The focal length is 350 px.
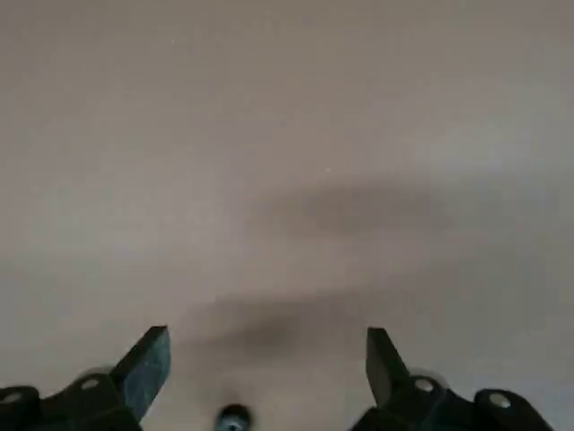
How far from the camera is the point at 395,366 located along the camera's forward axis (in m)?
0.109

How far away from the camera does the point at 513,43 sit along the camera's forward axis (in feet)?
0.668

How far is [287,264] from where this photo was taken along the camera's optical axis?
206mm

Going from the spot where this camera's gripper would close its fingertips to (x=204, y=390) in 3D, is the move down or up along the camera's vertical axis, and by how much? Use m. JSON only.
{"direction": "down", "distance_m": 0.051}

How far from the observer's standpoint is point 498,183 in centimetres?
20.5

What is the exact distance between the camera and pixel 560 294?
0.206 metres

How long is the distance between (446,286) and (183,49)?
0.209 meters

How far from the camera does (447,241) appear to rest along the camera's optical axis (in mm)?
206

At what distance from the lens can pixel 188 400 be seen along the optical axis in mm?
207

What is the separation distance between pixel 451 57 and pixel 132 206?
208mm

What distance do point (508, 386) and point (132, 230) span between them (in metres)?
0.244

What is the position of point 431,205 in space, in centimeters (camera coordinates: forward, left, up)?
(20.5, -8.5, 0.9)

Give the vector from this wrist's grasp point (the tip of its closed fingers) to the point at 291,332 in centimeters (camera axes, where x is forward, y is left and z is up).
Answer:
(5.1, -1.0, -1.6)

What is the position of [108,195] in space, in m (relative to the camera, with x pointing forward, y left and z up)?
(0.205, 0.107, 0.015)

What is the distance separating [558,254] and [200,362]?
0.732 feet

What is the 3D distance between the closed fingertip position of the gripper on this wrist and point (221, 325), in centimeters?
6.0

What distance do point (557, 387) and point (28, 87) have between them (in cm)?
36.2

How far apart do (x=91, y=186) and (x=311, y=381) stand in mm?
175

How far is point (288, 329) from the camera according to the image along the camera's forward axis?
207 millimetres

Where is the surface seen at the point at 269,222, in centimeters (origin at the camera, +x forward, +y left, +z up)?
(20.5, 1.1, -0.1)

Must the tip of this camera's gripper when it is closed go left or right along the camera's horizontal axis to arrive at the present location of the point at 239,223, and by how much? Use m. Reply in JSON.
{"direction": "left", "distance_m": 0.021}

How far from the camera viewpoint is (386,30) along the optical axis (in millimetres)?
203
